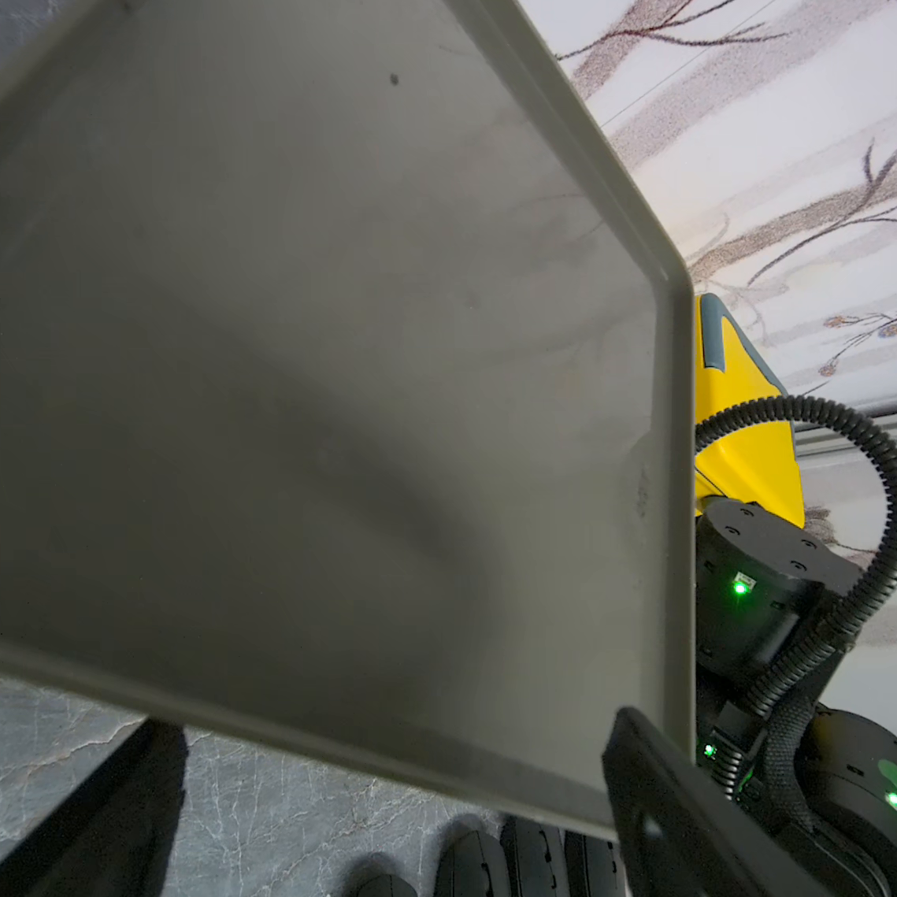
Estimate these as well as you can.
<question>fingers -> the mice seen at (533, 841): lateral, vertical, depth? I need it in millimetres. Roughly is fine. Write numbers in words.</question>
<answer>One hundred three millimetres right, then three hundred twenty-nine millimetres down, then one hundred fifty-five millimetres forward.</answer>
